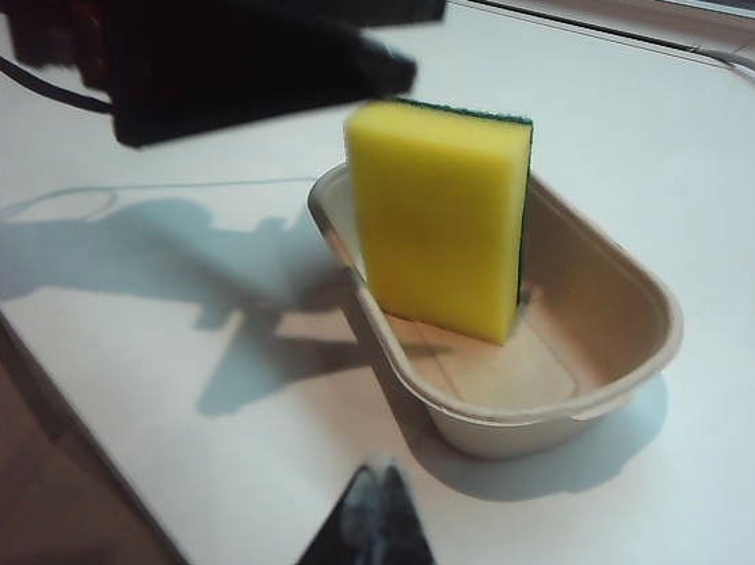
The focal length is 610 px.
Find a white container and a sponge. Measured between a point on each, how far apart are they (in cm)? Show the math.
White container: at (597, 321), depth ≈ 27.3 cm
Sponge: at (438, 172), depth ≈ 23.6 cm
Difference across the image ≈ 9.4 cm
Depth difference = 27.3 − 23.6 = 3.7 cm
Straight-line distance = √(difference across the image² + depth difference²) = √(9.4² + 3.7²) = 10.1 cm
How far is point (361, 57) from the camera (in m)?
0.188
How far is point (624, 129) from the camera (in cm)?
46.1
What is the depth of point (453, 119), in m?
0.243
